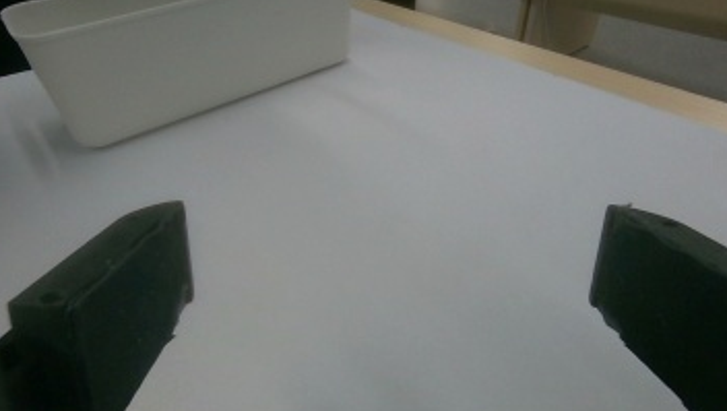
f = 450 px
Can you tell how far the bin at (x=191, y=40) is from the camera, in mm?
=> The depth is 338 mm.
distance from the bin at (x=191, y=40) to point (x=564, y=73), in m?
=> The distance is about 0.364 m.
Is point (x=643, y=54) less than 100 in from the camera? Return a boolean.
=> True
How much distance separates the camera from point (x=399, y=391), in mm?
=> Around 197 mm.
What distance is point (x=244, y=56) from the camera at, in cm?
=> The camera is 37.5 cm from point (x=244, y=56).
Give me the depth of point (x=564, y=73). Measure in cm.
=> Roughly 46.5 cm.
